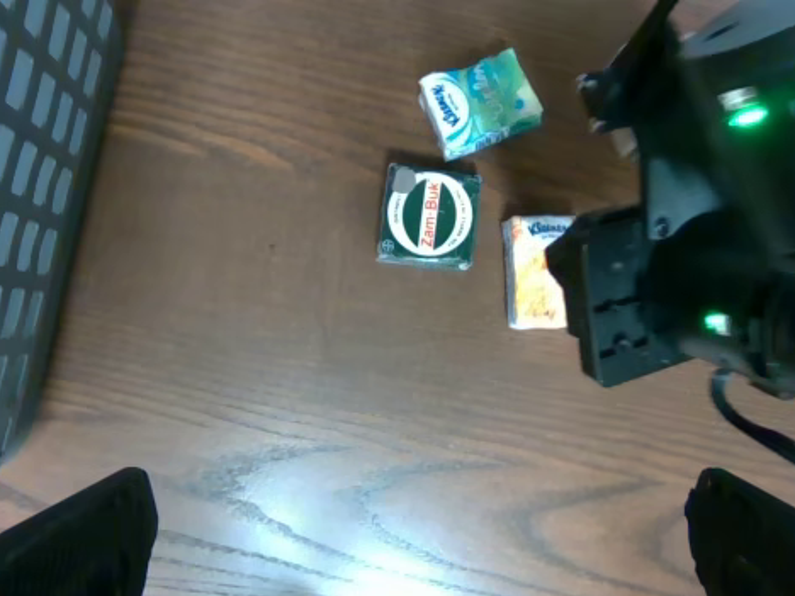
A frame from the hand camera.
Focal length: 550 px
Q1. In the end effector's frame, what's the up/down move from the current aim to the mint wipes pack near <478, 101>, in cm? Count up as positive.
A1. 3.5

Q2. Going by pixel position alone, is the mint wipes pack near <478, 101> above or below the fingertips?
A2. Above

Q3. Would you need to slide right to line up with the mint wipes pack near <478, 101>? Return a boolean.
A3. True

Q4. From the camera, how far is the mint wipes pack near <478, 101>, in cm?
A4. 35.8

